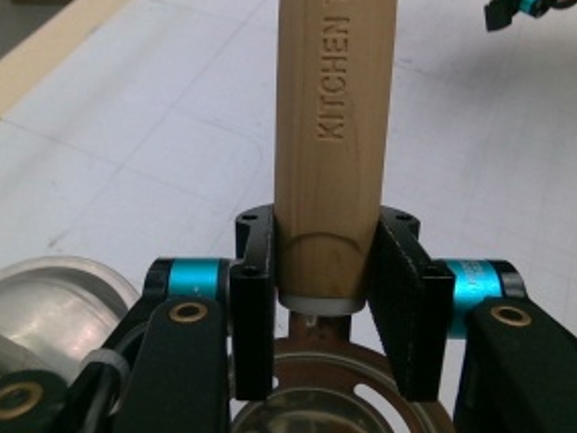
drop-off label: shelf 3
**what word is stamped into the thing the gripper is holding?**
kitchen

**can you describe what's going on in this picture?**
a black gripper with bright teal parts is holding a utensil by its wooden handle over a white surface. a round, shiny metal object sits off to the left, and part of another black and teal device shows in the top right corner.

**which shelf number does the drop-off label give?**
the label says shelf 3.

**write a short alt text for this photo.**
a black and teal gripper clasping a wooden-handled kitchen utensil above a white surface.

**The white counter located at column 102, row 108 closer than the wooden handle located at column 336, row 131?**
no

